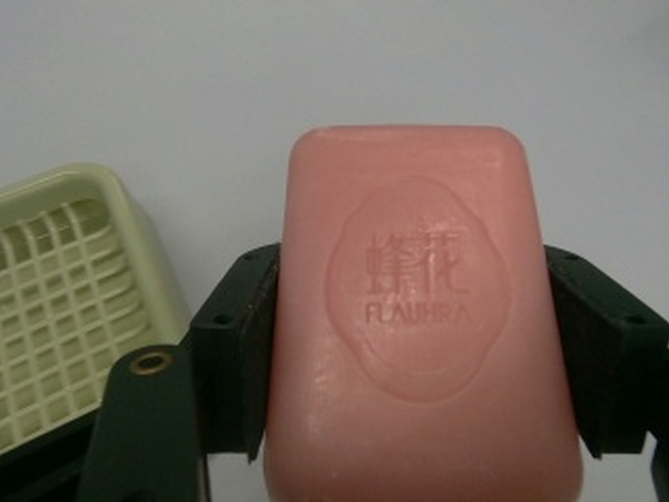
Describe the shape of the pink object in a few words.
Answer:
Rectangular with rounded corners.
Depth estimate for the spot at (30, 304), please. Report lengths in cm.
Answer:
About 17.6 cm from the camera.
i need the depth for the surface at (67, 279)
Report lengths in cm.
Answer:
18.1 cm.
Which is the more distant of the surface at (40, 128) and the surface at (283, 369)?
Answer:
Farther: the surface at (40, 128)
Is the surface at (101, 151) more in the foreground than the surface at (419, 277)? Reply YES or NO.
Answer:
NO
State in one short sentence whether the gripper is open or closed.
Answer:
The gripper is partly open, with its jaws closed around an object.
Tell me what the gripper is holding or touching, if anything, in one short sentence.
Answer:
The gripper is holding a pink bar of soap.
